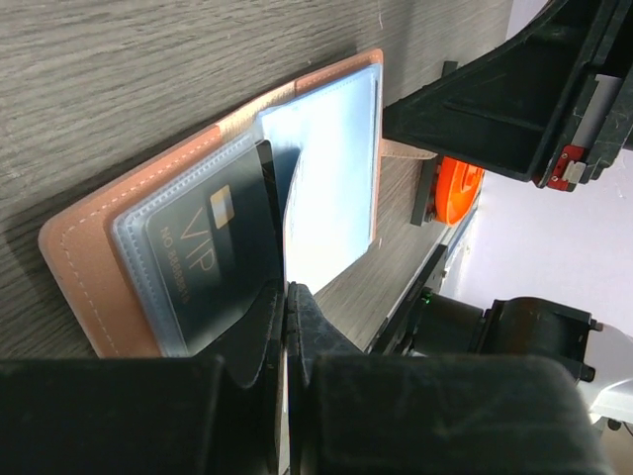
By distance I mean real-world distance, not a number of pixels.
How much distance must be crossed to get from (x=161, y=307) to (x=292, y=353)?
4.3 centimetres

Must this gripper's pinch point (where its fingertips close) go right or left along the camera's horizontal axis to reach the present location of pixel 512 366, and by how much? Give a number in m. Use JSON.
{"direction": "right", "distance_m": 0.028}

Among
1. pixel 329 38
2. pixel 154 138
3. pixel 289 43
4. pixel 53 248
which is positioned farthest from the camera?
pixel 329 38

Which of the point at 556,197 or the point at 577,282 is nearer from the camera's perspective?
the point at 556,197

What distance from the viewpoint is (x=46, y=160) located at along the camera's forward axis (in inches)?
3.42

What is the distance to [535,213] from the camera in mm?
645

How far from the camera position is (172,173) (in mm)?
109

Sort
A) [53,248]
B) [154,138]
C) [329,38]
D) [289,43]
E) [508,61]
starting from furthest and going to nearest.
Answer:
1. [508,61]
2. [329,38]
3. [289,43]
4. [154,138]
5. [53,248]

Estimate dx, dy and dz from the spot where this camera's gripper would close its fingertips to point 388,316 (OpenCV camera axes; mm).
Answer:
(76, 51, 237)

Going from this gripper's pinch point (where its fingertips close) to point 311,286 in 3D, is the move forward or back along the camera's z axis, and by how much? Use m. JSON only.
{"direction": "forward", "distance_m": 0.044}

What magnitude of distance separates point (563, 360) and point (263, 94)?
0.327 m

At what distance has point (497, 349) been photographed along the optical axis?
373mm

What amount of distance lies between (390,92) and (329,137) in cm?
9.0

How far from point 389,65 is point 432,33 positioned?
7.2cm

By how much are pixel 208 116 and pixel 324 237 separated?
86mm

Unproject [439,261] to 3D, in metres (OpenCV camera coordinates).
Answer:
(0.134, 0.027, 0.479)

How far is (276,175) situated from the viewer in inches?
5.84

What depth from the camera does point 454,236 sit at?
57.8 centimetres

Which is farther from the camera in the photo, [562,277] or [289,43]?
[562,277]

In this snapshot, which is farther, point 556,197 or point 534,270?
point 534,270

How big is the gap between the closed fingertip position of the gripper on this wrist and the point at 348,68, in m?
0.097

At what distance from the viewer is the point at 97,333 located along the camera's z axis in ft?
0.323

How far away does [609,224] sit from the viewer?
59.9 centimetres

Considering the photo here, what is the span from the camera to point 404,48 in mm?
246

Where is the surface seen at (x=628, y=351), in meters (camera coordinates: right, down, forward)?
(0.244, 0.090, 0.347)

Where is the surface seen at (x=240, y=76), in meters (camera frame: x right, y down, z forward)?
(-0.024, -0.050, 0.133)

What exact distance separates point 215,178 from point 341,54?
9.8 centimetres
